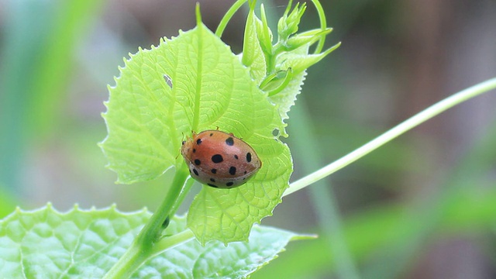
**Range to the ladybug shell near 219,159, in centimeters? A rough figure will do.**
~9 centimeters

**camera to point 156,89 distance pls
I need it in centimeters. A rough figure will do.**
~8 centimeters

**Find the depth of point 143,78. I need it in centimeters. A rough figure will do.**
~8 centimeters

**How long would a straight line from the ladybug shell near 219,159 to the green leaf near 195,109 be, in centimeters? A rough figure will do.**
~1 centimeter

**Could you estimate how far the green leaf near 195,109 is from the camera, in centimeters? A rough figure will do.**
~8 centimeters

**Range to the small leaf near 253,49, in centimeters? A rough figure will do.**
~8 centimeters

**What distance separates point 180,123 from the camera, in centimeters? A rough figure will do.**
~8 centimeters

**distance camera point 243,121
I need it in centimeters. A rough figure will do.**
~8 centimeters

